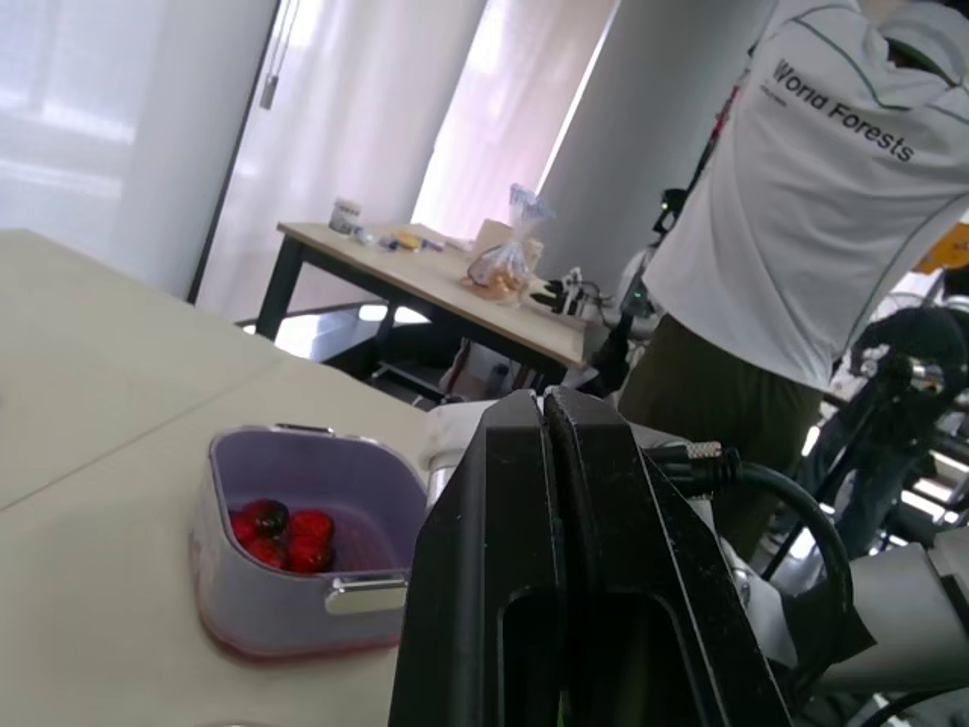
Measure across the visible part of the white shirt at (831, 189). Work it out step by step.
Physical size ≈ 48.3 cm
Endpoints: (747, 361), (893, 65)
Apparent size = √((893 - 747)² + (361 - 65)²) = 330 px
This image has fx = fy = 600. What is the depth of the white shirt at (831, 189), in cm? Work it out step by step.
Depth = focal length × physical size / apparent size = 600 × 48.3 / 330 = 87.8 cm
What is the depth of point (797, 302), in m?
0.92
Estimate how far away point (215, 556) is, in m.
0.31
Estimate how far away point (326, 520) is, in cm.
40.4
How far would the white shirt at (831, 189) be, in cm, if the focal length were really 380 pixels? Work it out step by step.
Depth = focal length × physical size / apparent size = 380 × 48.3 / 330 = 55.6 cm
